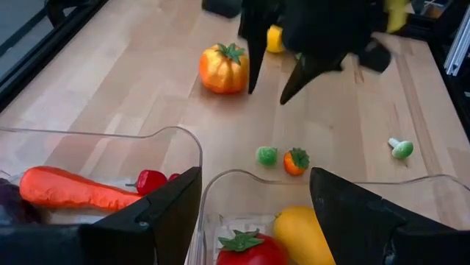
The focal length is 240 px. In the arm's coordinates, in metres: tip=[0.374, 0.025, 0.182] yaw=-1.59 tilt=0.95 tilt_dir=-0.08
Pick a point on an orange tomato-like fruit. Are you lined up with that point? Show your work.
Orange tomato-like fruit: pixel (223, 68)
Spot straight below the gripper: (235, 236)
Offset right in the image ≈ -0.019 m
Offset up in the image ≈ 0.228 m
Image right, in the arm's axes = (cos(yaw), sin(yaw)) = (cos(-1.59), sin(-1.59)) = (-0.019, -1.000)
Image up, in the arm's axes = (-sin(yaw), cos(yaw)) = (1.000, -0.019)
Move = offset right · image right + offset up · image up = -0.019 · (-0.019, -1.000) + 0.228 · (1.000, -0.019) = (0.228, 0.015) m
Target = tip + move = (0.374, 0.025) + (0.228, 0.015) = (0.602, 0.040) m
Distance to move = √(0.228² + 0.015²) = 0.228 m
Lined up (within 0.02 m)? 0.228 ≥ 0.02, so no
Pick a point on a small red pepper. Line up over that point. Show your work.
Small red pepper: pixel (151, 180)
Spot straight below the gripper: (235, 236)
Offset right in the image ≈ -0.094 m
Offset up in the image ≈ 0.063 m
Image right, in the arm's axes = (cos(yaw), sin(yaw)) = (cos(-1.59), sin(-1.59)) = (-0.019, -1.000)
Image up, in the arm's axes = (-sin(yaw), cos(yaw)) = (1.000, -0.019)
Move = offset right · image right + offset up · image up = -0.094 · (-0.019, -1.000) + 0.063 · (1.000, -0.019) = (0.065, 0.093) m
Target = tip + move = (0.374, 0.025) + (0.065, 0.093) = (0.439, 0.118) m
Distance to move = √(0.065² + 0.093²) = 0.113 m
Lined up before moving (within 0.02 m)? 0.113 ≥ 0.02, so no
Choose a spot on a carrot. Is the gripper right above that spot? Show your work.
Carrot: pixel (73, 189)
Spot straight below the gripper: (235, 236)
Offset right in the image ≈ -0.171 m
Offset up in the image ≈ 0.048 m
Image right, in the arm's axes = (cos(yaw), sin(yaw)) = (cos(-1.59), sin(-1.59)) = (-0.019, -1.000)
Image up, in the arm's axes = (-sin(yaw), cos(yaw)) = (1.000, -0.019)
Move = offset right · image right + offset up · image up = -0.171 · (-0.019, -1.000) + 0.048 · (1.000, -0.019) = (0.051, 0.170) m
Target = tip + move = (0.374, 0.025) + (0.051, 0.170) = (0.425, 0.195) m
Distance to move = √(0.051² + 0.170²) = 0.177 m
Lined up (within 0.02 m)? 0.177 ≥ 0.02, so no
